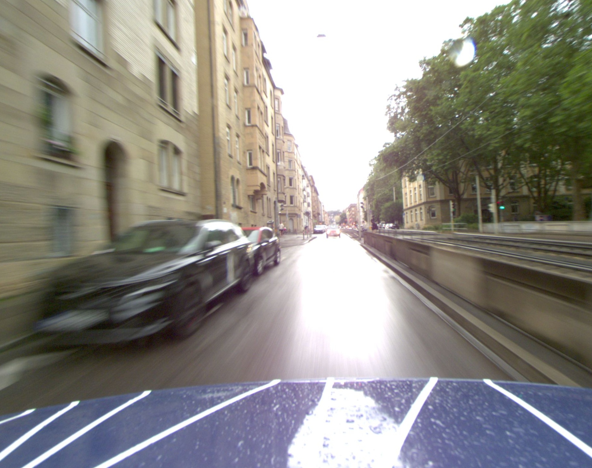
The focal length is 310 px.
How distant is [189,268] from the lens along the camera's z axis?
4.79 meters

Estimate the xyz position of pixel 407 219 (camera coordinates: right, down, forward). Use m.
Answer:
(25.08, -3.17, 66.01)

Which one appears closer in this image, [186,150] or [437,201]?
[186,150]

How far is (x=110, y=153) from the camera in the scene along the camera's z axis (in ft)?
34.4

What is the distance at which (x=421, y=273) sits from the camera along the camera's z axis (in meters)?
7.01

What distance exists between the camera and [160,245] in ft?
21.5

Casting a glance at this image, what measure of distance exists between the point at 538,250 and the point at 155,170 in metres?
15.8

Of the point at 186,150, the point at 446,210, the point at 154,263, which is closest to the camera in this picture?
the point at 154,263

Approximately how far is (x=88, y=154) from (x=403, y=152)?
33.6 m

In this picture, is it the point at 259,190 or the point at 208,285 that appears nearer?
the point at 208,285

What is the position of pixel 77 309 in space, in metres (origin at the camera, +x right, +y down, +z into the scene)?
(-2.46, 0.86, 3.84)

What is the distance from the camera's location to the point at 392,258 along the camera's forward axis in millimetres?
10526

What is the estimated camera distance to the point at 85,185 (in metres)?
9.01

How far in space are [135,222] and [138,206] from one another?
0.62 metres

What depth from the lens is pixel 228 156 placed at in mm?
20381

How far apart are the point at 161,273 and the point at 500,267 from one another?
8.07m

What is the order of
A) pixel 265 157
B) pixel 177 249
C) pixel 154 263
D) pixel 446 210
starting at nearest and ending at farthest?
pixel 154 263 → pixel 177 249 → pixel 265 157 → pixel 446 210

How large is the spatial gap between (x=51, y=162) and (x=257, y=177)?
56.4 ft

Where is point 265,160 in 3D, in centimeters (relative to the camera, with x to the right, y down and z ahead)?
(-251, -653, 2724)

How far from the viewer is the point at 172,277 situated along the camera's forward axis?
439 centimetres

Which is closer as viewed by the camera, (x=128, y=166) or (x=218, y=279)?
(x=218, y=279)

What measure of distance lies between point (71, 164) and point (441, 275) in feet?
30.8

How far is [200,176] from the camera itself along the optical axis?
62.5ft
